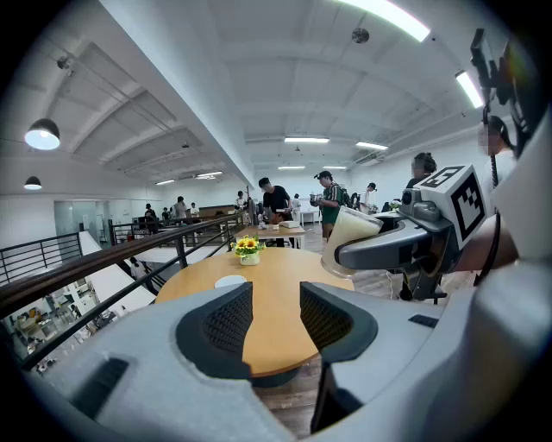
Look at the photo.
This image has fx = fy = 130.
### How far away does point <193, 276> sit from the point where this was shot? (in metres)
0.64 meters.

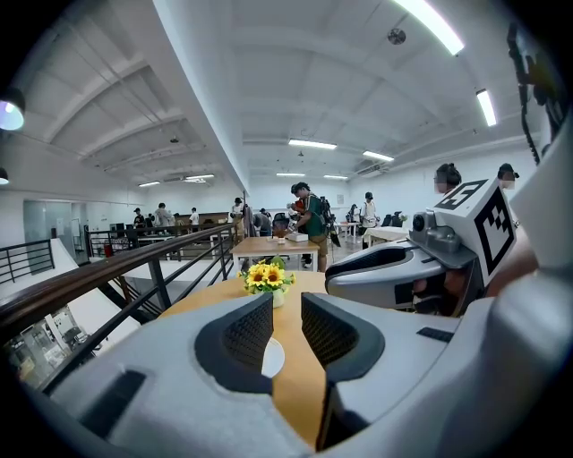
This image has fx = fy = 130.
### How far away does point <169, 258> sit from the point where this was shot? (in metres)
2.91 meters.

